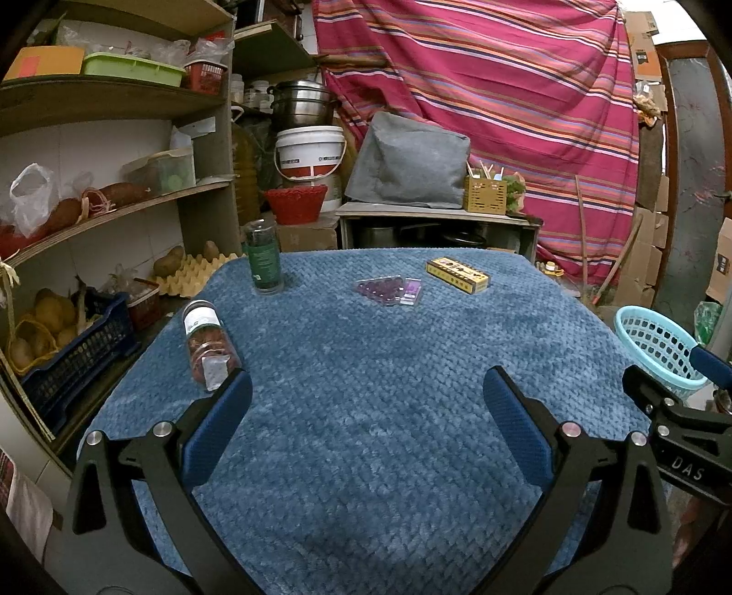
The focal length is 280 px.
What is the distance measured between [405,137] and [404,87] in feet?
1.284

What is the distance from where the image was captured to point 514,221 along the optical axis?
879mm

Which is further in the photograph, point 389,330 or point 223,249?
point 223,249

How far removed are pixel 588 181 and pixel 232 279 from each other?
1.749 m

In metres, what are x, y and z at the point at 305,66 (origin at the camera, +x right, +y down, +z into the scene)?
(-0.296, -1.107, 1.041)

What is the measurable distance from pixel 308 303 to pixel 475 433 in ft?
1.048

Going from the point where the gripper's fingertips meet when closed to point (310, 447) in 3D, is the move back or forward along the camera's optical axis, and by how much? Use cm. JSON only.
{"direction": "forward", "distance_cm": 8.0}

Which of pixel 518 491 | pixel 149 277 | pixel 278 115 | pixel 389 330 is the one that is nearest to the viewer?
pixel 518 491

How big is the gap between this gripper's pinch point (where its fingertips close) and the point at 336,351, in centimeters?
21.4

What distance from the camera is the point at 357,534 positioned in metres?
0.139

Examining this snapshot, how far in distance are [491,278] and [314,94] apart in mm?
1002

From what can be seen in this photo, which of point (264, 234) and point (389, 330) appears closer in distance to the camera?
point (389, 330)

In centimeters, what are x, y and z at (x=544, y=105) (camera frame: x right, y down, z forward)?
(90.0, -93.9, 97.7)

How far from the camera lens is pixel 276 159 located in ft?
3.562

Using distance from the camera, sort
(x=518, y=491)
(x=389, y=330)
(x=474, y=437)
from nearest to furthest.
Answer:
(x=518, y=491)
(x=474, y=437)
(x=389, y=330)

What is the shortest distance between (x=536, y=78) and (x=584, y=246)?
0.952m

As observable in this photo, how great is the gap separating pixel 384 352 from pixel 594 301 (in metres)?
1.666

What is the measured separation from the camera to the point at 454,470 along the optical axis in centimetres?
18.2

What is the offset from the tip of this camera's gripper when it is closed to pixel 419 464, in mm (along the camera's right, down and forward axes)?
(43, 103, 62)

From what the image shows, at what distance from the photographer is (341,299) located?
18.24 inches

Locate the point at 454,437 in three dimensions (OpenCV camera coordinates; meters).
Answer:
(0.076, 0.126, 0.214)

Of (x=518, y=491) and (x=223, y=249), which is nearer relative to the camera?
(x=518, y=491)

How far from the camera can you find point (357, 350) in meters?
0.339

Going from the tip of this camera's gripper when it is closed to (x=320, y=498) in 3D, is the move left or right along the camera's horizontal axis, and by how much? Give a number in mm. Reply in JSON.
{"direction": "left", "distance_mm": 33}

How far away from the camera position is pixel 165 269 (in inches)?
28.46

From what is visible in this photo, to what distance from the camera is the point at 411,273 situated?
0.548 meters

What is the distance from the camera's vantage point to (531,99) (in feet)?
3.196
